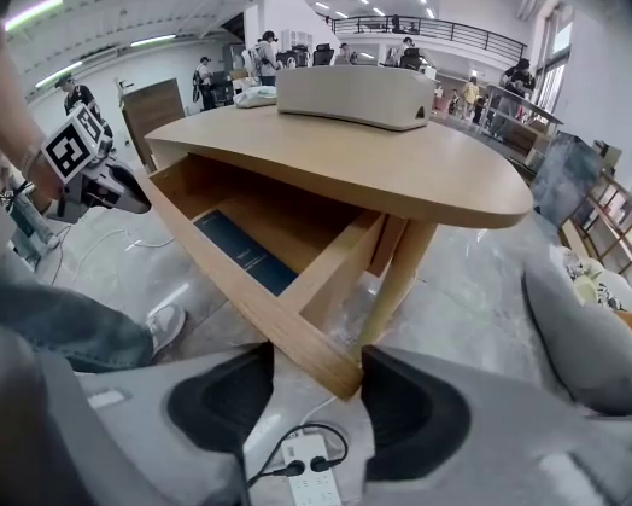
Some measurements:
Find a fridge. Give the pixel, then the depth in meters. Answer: This image doesn't seem to have a fridge in it.
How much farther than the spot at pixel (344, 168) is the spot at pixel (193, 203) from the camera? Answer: The spot at pixel (193, 203) sits 0.099 m further back.
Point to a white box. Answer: (351, 94)
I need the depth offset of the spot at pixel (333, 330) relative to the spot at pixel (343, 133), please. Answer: Estimated 0.293 m.
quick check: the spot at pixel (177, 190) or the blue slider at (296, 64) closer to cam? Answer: I can't answer that: there isn't a blue slider in the photo.
